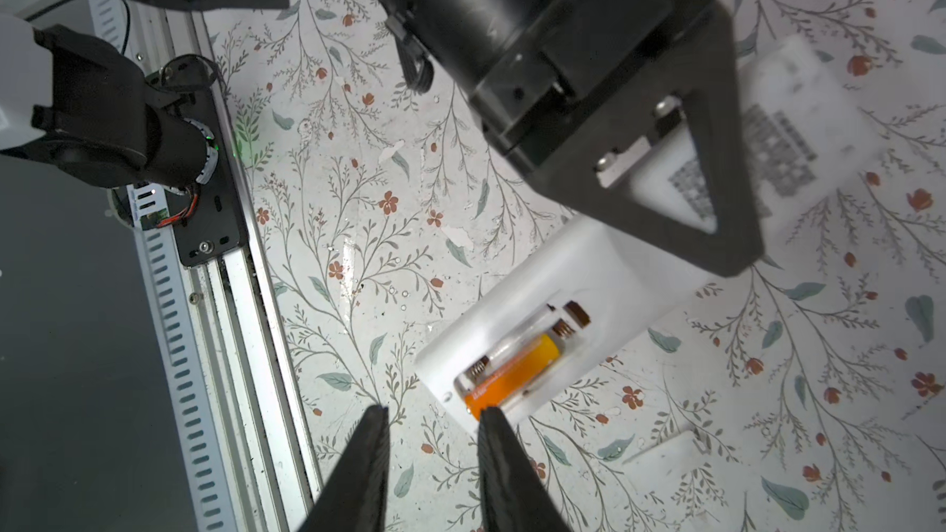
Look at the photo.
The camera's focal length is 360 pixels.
[request] Estimate how far from the lens the orange battery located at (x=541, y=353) is.
Options: 26.6 cm | 14.0 cm
[reply] 14.0 cm
[request] Would a move to the left bring the gripper in line with the orange battery?
Options: No | Yes
[reply] No
